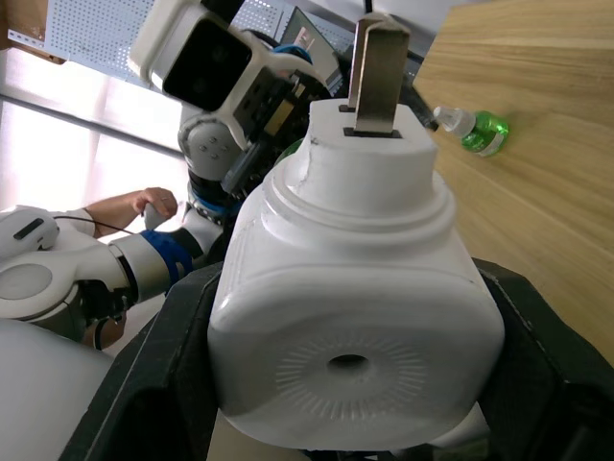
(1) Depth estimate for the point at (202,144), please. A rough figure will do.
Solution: Around 29 cm
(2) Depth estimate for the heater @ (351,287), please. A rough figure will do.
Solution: Around 6 cm
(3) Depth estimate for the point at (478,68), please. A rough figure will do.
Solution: Around 49 cm
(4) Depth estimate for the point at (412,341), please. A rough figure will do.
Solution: Around 7 cm
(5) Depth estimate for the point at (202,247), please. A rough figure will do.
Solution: Around 36 cm
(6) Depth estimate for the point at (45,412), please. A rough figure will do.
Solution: Around 23 cm
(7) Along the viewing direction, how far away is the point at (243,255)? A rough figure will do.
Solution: Around 7 cm
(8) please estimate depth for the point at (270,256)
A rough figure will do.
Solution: Around 7 cm
